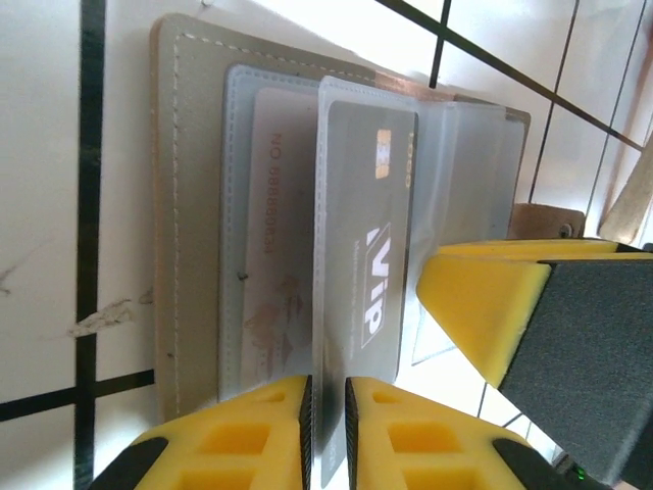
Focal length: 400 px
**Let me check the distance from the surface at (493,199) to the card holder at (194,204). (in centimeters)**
12.7 centimetres

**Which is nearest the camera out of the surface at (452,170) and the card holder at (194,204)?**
The card holder at (194,204)

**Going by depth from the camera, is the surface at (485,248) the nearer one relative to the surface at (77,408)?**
No

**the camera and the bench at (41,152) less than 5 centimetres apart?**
No

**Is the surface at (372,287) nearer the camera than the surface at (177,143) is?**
No

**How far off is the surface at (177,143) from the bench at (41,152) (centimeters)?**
2.3 centimetres

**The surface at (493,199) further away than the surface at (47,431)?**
Yes

